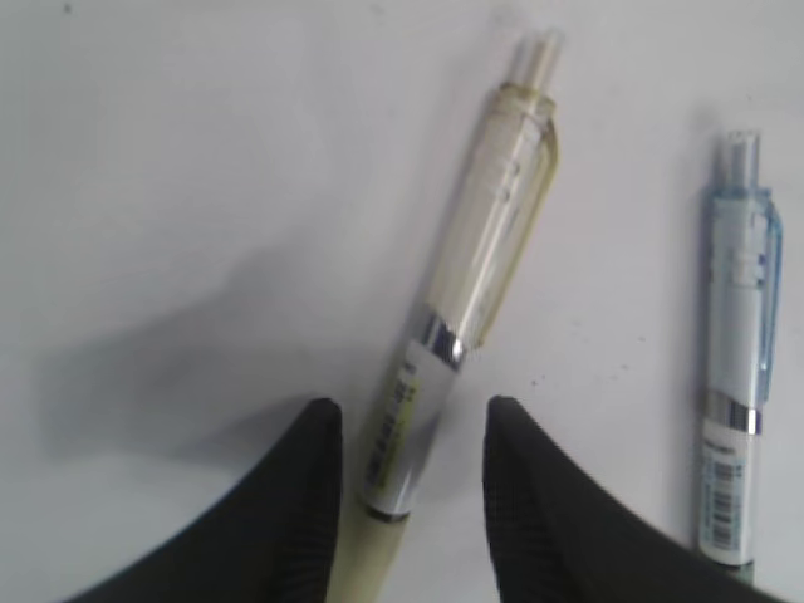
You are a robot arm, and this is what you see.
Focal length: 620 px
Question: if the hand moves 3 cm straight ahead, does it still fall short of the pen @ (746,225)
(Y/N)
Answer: N

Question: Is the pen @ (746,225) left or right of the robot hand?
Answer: Right

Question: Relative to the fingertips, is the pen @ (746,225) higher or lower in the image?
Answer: Higher

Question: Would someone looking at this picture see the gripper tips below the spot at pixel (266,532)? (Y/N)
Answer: N

